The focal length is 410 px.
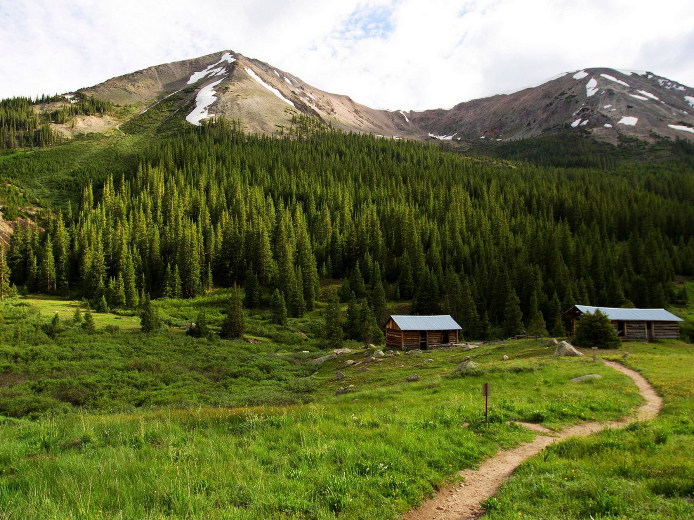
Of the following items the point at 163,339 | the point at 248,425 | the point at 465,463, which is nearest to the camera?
the point at 465,463

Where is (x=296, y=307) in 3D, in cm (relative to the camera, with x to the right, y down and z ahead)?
(-1000, 936, 7785)

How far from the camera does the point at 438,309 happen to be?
79.3 m

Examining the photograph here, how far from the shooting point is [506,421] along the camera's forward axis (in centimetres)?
1337

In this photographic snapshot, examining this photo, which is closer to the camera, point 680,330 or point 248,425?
point 248,425

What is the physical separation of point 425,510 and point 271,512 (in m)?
2.83

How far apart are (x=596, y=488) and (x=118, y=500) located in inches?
324

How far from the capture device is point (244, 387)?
3004 cm

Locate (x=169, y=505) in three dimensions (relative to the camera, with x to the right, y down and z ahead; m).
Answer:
(-2.94, 4.07, 6.41)

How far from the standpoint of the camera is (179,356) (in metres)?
42.3

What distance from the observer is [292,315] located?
7794 centimetres

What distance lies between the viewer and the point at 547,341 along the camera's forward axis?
146ft

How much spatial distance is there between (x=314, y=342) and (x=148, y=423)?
49.1 meters

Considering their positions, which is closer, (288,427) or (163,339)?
(288,427)

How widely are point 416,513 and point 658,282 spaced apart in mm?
94282

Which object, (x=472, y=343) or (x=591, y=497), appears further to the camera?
(x=472, y=343)

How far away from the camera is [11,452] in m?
9.52

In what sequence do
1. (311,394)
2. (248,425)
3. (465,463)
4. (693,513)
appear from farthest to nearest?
(311,394), (248,425), (465,463), (693,513)

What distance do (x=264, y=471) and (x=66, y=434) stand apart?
7.43 m

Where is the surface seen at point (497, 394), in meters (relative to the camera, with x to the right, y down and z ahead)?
(6.83, 6.26, 19.28)

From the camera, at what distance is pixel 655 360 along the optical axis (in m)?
32.9

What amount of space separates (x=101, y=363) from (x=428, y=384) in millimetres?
29867

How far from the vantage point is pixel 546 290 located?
78009 millimetres
